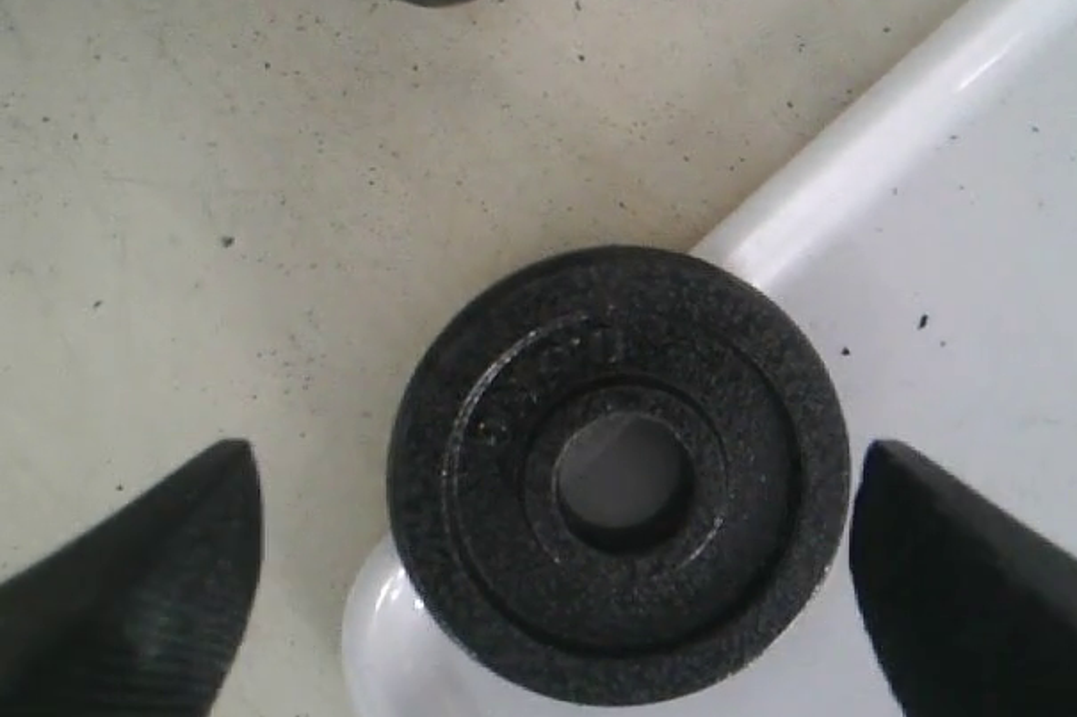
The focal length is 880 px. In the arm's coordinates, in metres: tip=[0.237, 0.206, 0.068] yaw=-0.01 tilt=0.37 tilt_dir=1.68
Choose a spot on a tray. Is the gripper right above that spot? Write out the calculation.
Tray: pixel (1068, 233)
Going straight down, the gripper lands at: (569, 440)
Error right in the image ≈ 0.104 m
Error up in the image ≈ 0.042 m
Image right, in the arm's axes = (cos(yaw), sin(yaw)) = (cos(-0.01), sin(-0.01)) = (1.000, -0.010)
Image up, in the arm's axes = (-sin(yaw), cos(yaw)) = (0.010, 1.000)
Move = error right × image right + error up × image up = 0.104 × (1.000, -0.010) + 0.042 × (0.010, 1.000) = (0.104, 0.041) m
Target = tip + move = (0.237, 0.206) + (0.104, 0.041) = (0.341, 0.247) m
Distance to move = √(0.104² + 0.041²) = 0.112 m
Lined up (within 0.02 m)? 0.112 ≥ 0.02, so no
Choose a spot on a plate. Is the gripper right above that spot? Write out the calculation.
Plate: pixel (618, 474)
Going straight down, the gripper lands at: (569, 440)
Error right in the image ≈ 0.010 m
Error up in the image ≈ -0.010 m
Image right, in the arm's axes = (cos(yaw), sin(yaw)) = (cos(-0.01), sin(-0.01)) = (1.000, -0.010)
Image up, in the arm's axes = (-sin(yaw), cos(yaw)) = (0.010, 1.000)
Move = error right × image right + error up × image up = 0.010 × (1.000, -0.010) + (-0.010) × (0.010, 1.000) = (0.010, -0.010) m
Target = tip + move = (0.237, 0.206) + (0.010, -0.010) = (0.247, 0.196) m
Distance to move = √(0.010² + (-0.010)²) = 0.014 m
Lined up (within 0.02 m)? 0.014 < 0.02, so yes
